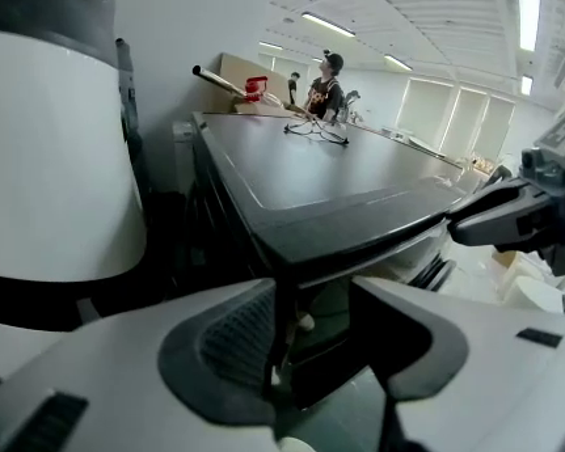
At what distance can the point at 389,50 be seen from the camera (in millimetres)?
3185

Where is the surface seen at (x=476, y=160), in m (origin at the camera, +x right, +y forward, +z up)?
(4.921, 3.404, 1.461)

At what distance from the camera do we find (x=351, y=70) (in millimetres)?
5105

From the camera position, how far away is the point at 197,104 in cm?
118.1

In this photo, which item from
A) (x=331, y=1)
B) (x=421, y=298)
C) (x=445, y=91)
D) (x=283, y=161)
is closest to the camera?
(x=421, y=298)

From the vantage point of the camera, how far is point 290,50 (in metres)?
4.209

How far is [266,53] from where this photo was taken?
429.6 centimetres

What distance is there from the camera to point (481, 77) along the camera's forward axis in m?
2.406

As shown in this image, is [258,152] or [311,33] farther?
[311,33]

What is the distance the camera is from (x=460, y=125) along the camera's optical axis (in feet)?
12.206

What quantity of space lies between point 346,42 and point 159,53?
476.4 cm

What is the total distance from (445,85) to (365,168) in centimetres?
671.5

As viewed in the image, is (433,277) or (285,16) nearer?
(433,277)

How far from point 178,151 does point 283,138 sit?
80.0 centimetres

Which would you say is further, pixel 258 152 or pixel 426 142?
pixel 426 142

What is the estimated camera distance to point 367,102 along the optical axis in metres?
5.279

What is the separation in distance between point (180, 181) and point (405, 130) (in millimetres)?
6518

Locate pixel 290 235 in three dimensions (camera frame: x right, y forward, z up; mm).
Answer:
(5, 124, -6)

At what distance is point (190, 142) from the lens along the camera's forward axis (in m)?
0.885

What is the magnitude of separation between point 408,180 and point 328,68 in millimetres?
2074

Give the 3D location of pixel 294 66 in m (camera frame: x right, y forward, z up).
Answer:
(0.206, 4.734, 4.771)

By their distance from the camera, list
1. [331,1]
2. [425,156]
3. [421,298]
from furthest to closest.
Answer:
1. [331,1]
2. [425,156]
3. [421,298]

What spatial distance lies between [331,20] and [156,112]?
3.970 metres
